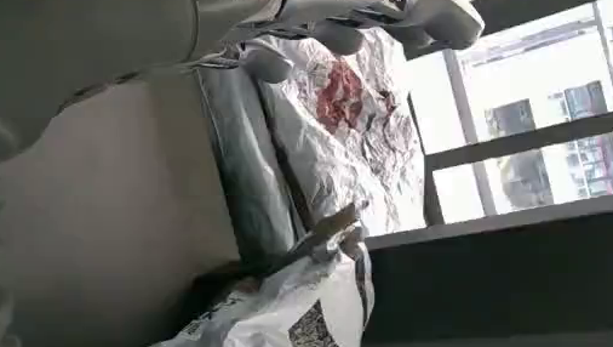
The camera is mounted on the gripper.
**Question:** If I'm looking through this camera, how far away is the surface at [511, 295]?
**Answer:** It's roughly 212 mm from the lens.

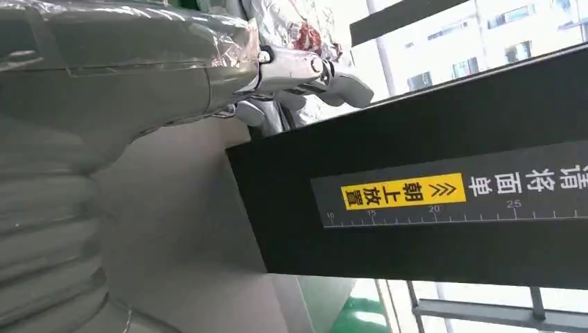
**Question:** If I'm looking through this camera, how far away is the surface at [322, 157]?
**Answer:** It's roughly 244 mm from the lens.

